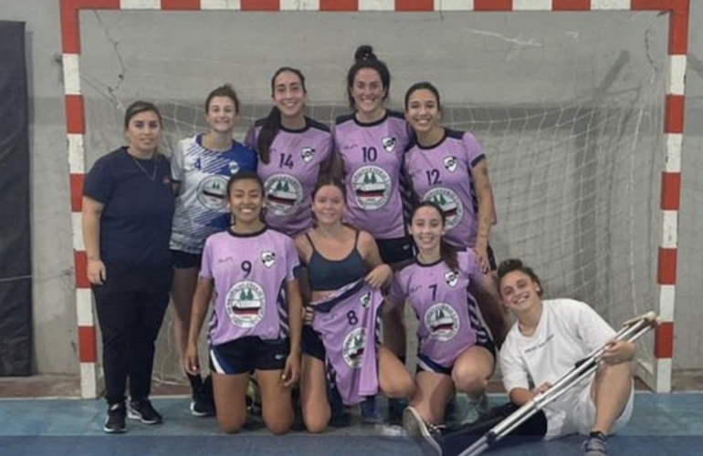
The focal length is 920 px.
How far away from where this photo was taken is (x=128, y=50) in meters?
4.68

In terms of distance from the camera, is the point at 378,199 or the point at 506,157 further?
the point at 506,157

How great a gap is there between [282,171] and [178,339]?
3.20 ft

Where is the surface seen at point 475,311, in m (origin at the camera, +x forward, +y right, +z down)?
(4.07, 0.55, 0.37)

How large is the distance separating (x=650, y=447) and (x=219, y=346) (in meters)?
1.89

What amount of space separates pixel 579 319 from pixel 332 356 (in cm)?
107

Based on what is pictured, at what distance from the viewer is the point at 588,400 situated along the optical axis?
152 inches

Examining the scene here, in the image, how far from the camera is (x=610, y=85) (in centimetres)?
479

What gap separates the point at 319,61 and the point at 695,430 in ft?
8.33

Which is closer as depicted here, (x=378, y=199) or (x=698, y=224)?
(x=378, y=199)

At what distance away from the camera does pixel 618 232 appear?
194 inches

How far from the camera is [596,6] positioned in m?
4.22

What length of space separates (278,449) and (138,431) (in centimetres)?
68

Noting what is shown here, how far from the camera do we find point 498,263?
4.98 m

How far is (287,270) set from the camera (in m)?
3.93

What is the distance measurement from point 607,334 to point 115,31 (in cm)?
281

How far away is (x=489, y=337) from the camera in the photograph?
4.16 metres

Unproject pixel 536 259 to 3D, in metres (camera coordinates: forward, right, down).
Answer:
(4.95, 1.00, 0.17)

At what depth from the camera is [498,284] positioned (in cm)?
398

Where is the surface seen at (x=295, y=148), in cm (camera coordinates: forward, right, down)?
(405, -25, -35)

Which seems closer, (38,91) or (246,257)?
(246,257)
